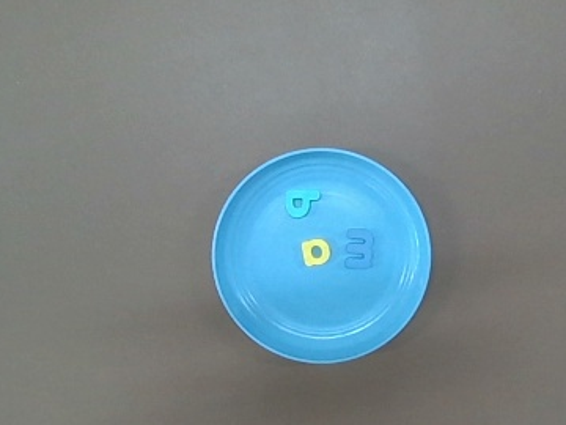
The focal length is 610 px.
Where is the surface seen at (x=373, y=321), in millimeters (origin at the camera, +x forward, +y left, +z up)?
(559, -85, -103)

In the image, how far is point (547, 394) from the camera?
567mm

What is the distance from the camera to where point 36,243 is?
590mm

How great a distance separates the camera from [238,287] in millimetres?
564

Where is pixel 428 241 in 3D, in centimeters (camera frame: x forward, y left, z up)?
(53.5, -13.0, -2.6)

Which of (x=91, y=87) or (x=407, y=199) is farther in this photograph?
(x=91, y=87)

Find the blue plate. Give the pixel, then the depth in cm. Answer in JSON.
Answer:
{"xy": [310, 320], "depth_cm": 56.9}

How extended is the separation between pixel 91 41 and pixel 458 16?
0.323m

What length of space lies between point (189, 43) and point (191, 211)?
148 mm

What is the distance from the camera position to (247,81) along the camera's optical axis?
56.2cm

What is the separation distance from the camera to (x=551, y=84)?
54.1cm

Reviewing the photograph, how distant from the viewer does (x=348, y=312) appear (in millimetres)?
566

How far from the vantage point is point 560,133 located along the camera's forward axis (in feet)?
1.786

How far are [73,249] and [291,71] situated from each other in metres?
0.260

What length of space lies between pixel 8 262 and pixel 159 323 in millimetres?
150

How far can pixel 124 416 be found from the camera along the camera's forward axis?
1.969ft
